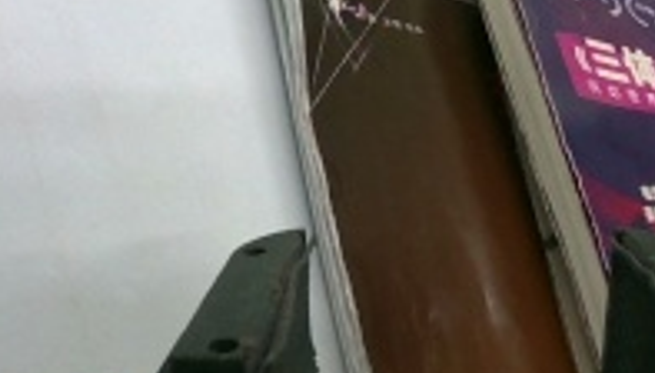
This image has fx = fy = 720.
### What distance is the spot at pixel (553, 21) from the camera at, in mm?
The spot at pixel (553, 21) sits about 213 mm away.

### What distance is the spot at pixel (633, 241) from the camera at, in mm?
The spot at pixel (633, 241) sits about 93 mm away.

### What distance is the spot at pixel (8, 218) from the camera at, in mm?
The spot at pixel (8, 218) sits about 141 mm away.

### What distance is the spot at pixel (24, 51) from the camera at, in mm?
The spot at pixel (24, 51) sits about 164 mm away.

### What distance is the spot at pixel (304, 4) from the camera at, in mm?
The spot at pixel (304, 4) sits about 190 mm away.

### What distance is the spot at pixel (354, 68) from the camera at, in mm?
The spot at pixel (354, 68) sits about 194 mm away.

### How far off is the spot at pixel (553, 21) from the spot at pixel (354, 68), in mm?
I get 65 mm.

### Estimate how far from the lens the spot at pixel (490, 68) is. [mm]
About 222 mm.

